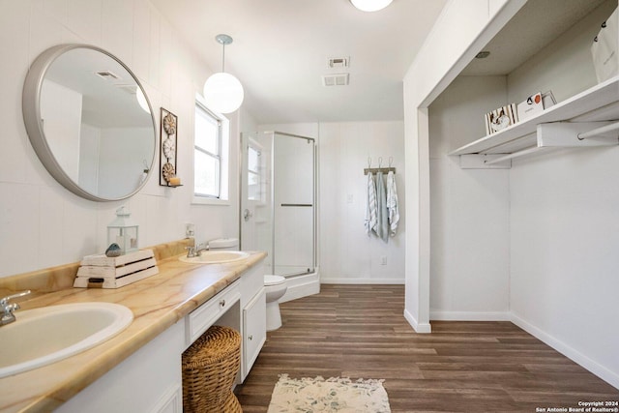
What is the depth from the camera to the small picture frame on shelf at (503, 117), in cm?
209.2
